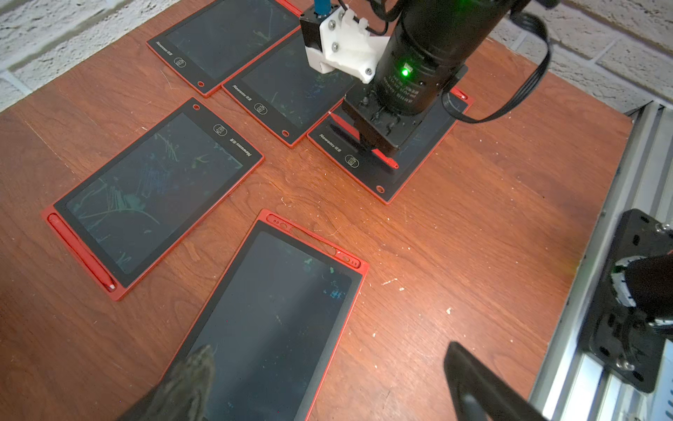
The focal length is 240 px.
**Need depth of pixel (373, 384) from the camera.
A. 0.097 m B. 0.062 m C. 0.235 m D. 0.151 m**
C

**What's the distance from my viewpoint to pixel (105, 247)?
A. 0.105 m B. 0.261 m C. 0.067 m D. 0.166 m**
B

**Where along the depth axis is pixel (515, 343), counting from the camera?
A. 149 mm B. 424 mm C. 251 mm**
C

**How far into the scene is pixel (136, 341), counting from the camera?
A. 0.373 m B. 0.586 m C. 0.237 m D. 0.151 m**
C

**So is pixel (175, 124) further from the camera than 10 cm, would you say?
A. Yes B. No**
A

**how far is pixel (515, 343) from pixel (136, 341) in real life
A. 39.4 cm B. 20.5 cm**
A

